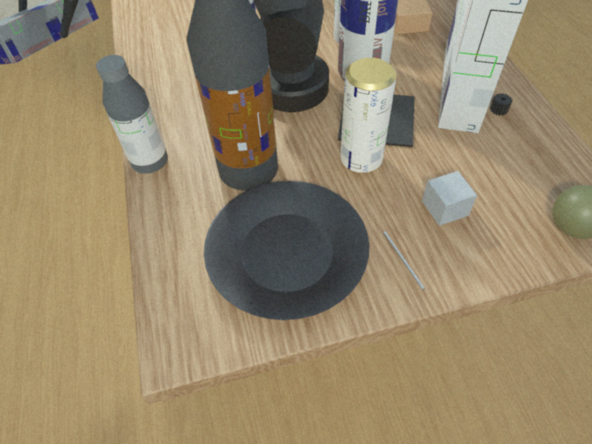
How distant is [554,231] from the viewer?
0.535 meters

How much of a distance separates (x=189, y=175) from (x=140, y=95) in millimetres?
115

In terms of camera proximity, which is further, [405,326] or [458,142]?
[458,142]

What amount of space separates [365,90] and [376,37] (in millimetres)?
178

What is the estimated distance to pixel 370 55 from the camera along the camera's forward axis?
0.649 m

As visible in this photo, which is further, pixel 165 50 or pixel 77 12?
pixel 165 50

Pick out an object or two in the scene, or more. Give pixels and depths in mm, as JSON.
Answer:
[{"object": "cube", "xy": [448, 197], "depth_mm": 518}, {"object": "can", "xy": [366, 113], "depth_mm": 513}]

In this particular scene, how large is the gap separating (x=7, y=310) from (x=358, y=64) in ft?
4.197

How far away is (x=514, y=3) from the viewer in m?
0.487

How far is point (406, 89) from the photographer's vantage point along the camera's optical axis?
2.251ft

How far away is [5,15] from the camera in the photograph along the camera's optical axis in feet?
7.067

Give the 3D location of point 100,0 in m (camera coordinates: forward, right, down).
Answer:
(2.306, -0.943, -1.068)

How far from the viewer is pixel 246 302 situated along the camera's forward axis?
478mm

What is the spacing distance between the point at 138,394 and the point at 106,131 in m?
1.001

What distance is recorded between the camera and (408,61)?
0.723 m

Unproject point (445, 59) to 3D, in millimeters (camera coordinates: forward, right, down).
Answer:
(702, 220, -238)

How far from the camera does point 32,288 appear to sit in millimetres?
1383

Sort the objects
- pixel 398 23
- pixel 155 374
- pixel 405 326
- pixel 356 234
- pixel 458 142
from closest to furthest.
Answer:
pixel 155 374
pixel 405 326
pixel 356 234
pixel 458 142
pixel 398 23
